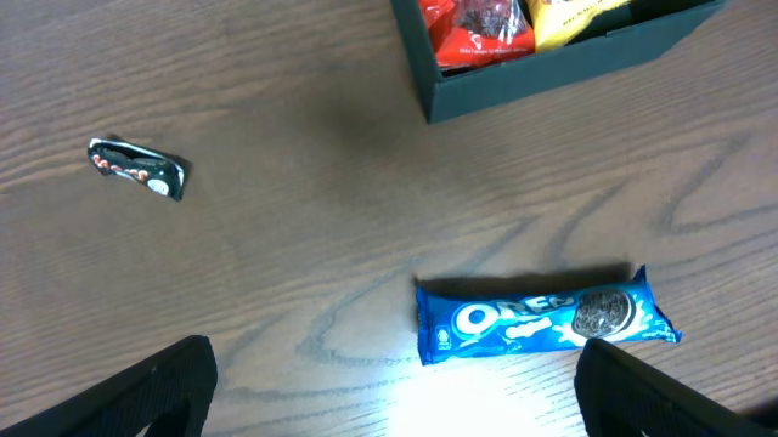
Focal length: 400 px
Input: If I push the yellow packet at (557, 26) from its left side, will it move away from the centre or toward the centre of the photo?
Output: away from the centre
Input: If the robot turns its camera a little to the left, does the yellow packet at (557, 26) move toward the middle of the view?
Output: no
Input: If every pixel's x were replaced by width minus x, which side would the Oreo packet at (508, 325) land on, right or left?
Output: left
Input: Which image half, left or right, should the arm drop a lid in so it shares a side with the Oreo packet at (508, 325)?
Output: right
